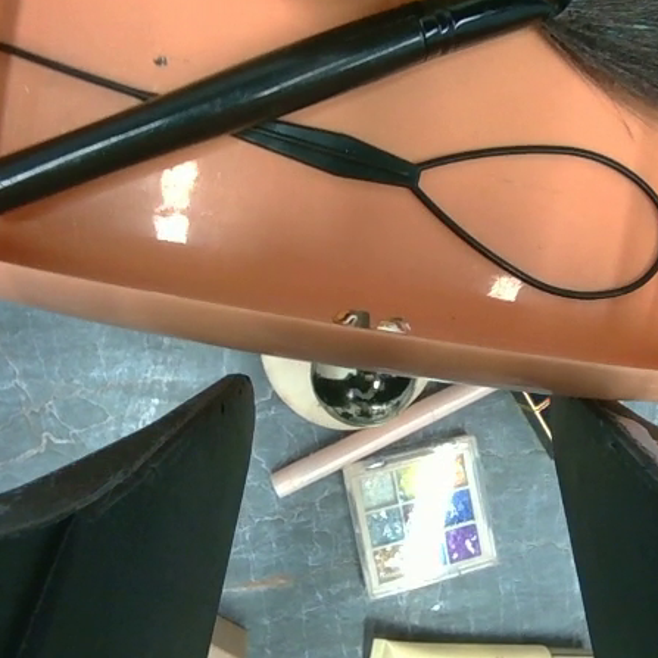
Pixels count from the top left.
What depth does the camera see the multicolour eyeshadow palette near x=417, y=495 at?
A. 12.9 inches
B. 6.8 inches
A

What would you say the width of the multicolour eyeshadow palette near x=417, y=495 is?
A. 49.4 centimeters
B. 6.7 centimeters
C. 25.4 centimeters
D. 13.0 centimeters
B

